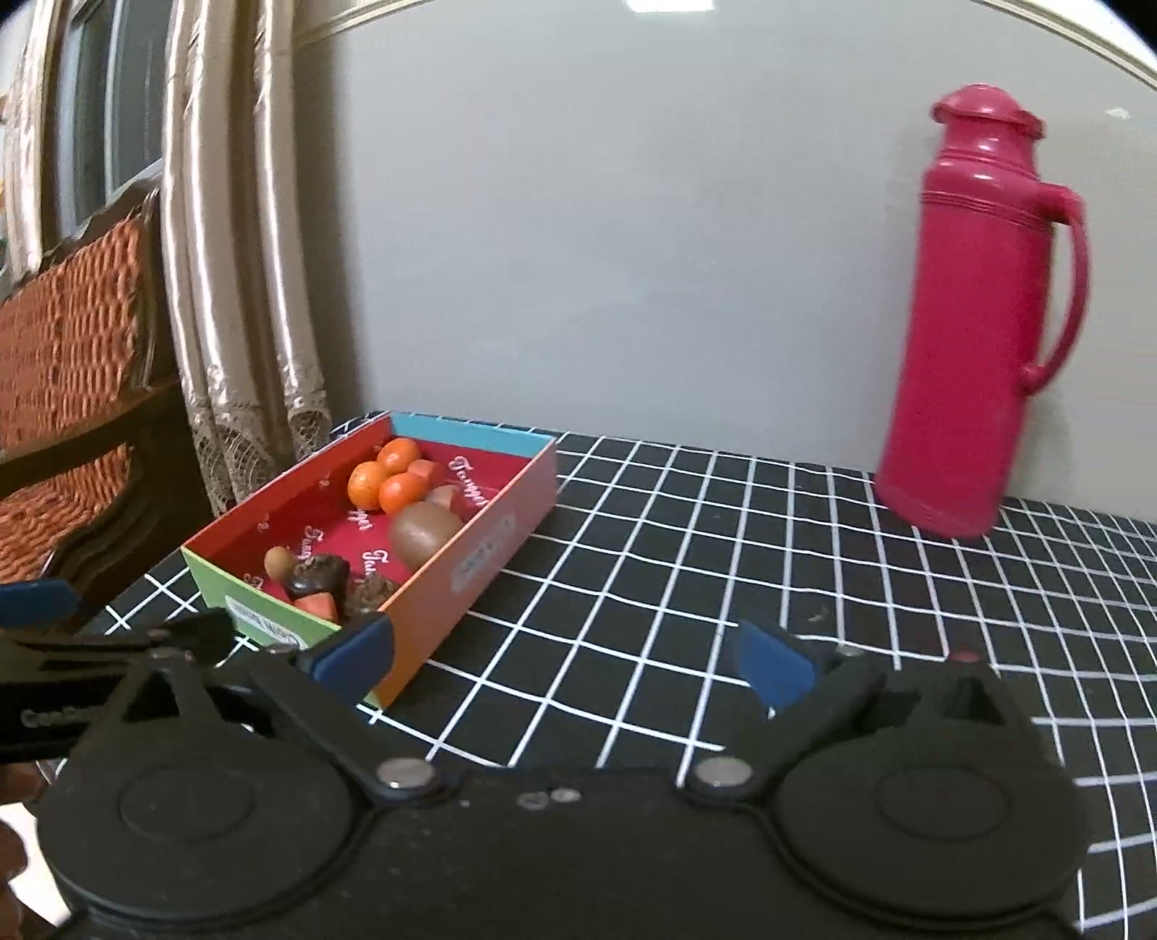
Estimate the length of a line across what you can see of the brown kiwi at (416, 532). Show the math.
Actual size ≈ 4.4 cm
Edges: (395, 553), (444, 507)
Size in the image = √((444 - 395)² + (553 - 507)²) = 67 px
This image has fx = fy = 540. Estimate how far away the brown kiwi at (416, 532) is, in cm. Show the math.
Depth = focal length × actual size / size in the image = 540 × 4.4 / 67 = 35.5 cm
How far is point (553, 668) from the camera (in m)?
0.29
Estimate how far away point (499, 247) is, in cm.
54.8
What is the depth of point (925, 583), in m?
0.33
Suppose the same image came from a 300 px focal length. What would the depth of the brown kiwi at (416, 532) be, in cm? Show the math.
Depth = focal length × actual size / size in the image = 300 × 4.4 / 67 = 19.7 cm
